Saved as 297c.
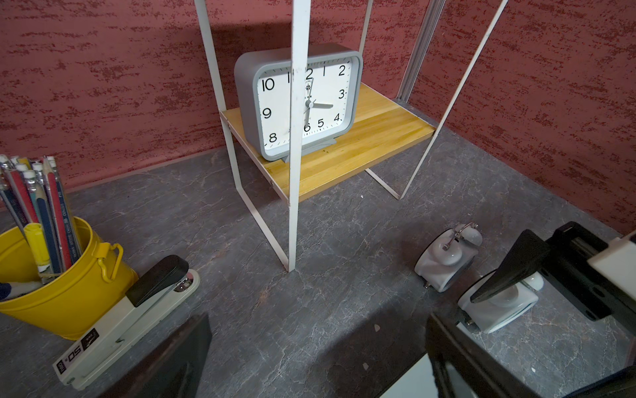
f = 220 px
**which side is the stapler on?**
left

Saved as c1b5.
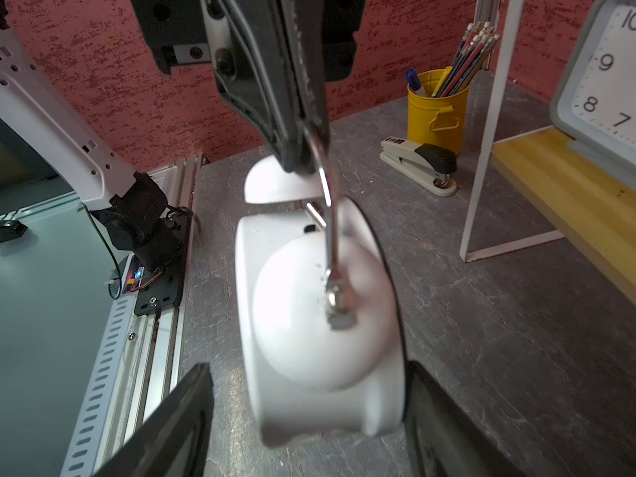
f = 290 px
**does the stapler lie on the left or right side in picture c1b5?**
right

